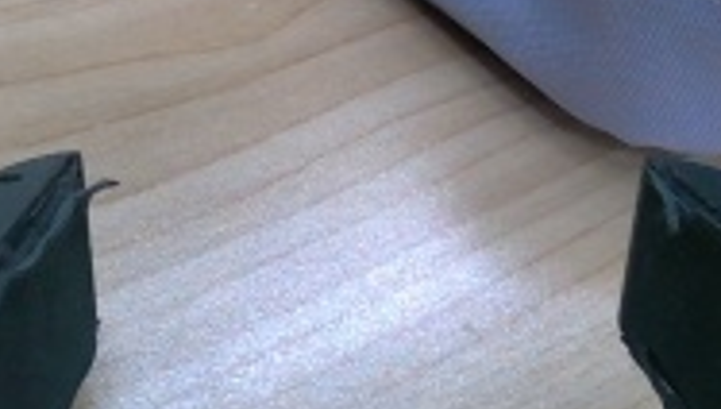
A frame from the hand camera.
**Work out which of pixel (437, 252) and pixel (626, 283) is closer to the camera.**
pixel (626, 283)

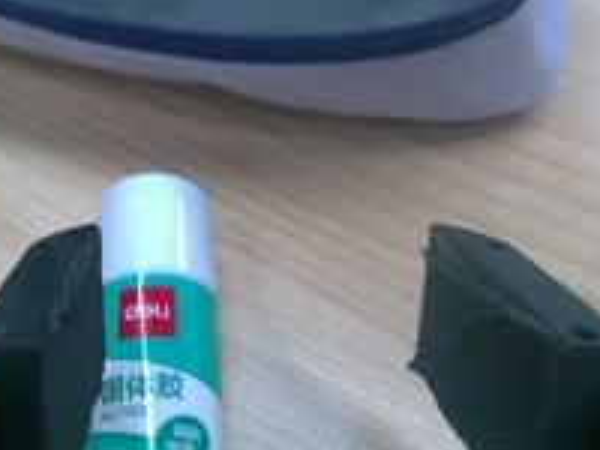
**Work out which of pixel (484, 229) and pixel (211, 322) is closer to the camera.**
pixel (211, 322)

